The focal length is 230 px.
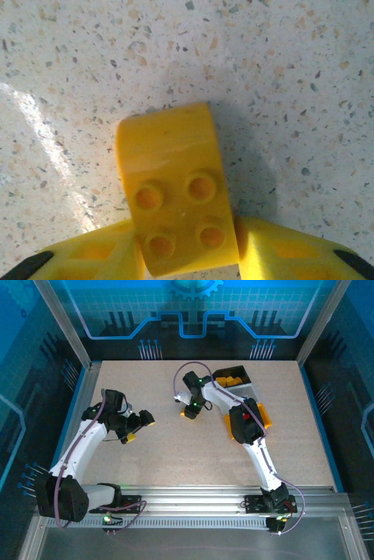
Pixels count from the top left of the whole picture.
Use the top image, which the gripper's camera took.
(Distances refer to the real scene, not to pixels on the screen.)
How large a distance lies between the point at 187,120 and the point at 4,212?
0.088 metres

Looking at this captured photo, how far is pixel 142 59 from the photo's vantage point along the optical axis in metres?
0.082

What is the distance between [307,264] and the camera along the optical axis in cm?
5.7

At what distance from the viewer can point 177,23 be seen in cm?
7.9

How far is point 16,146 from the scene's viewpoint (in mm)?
90

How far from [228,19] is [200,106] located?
32 millimetres

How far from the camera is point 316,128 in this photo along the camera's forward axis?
85 mm

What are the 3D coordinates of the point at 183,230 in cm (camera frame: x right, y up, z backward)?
(-0.2, -2.9, -7.5)

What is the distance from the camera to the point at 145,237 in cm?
7.5

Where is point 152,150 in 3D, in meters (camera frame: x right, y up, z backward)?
(-0.011, -0.003, -0.071)

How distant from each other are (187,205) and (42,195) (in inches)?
2.48

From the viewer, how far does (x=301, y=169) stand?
8.8 centimetres

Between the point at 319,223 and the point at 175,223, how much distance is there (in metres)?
0.061

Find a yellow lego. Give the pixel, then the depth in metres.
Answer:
(175, 197), 0.072 metres

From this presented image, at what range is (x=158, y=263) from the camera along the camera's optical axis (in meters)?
0.077
